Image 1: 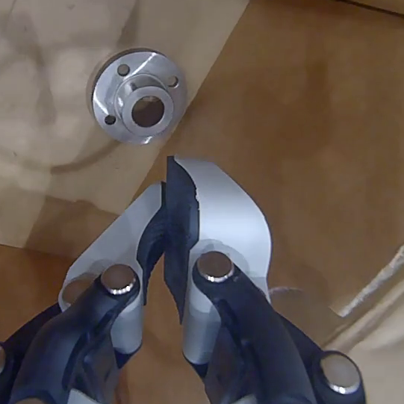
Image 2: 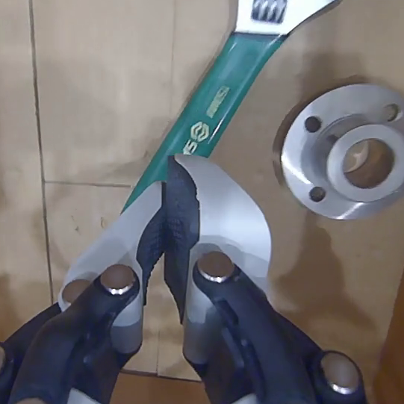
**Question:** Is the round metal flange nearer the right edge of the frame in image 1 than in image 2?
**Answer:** no

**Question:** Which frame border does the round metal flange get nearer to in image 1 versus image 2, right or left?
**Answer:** left

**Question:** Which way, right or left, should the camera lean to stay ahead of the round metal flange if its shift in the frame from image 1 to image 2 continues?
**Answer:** right

